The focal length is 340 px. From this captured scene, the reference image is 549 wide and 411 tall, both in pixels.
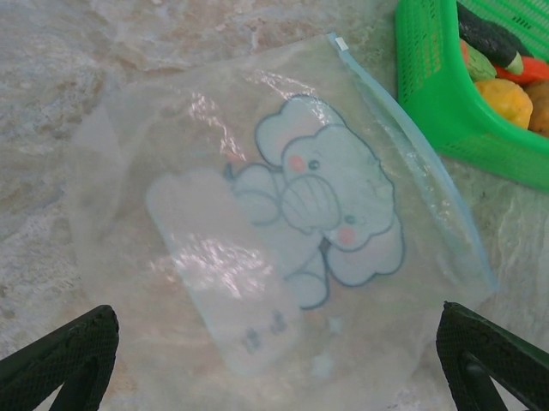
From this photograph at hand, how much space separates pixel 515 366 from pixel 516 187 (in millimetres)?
429

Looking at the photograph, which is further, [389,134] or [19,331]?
[389,134]

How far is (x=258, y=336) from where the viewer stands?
0.233 meters

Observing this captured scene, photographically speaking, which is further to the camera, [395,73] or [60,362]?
[395,73]

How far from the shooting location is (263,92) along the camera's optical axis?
289mm

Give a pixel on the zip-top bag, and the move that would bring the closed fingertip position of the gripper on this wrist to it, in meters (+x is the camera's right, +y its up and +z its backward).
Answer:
[257, 248], offset (-0.013, 0.002, -0.154)

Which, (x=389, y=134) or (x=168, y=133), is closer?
(x=168, y=133)

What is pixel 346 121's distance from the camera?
0.320 metres

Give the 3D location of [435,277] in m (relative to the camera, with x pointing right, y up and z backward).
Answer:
(0.152, -0.067, -0.315)

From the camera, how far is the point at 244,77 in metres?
0.285

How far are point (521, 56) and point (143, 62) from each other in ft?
1.379

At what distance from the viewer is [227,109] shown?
270mm

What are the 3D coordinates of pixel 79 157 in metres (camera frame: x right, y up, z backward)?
(-0.126, 0.032, -0.216)

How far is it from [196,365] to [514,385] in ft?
0.613

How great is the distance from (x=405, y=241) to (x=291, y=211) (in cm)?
11.9

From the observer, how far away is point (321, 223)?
0.278m

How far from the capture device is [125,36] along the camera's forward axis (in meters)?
0.250

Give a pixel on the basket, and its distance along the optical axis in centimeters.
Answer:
(429, 77), 29.1 centimeters

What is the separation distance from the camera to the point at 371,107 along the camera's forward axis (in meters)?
0.339
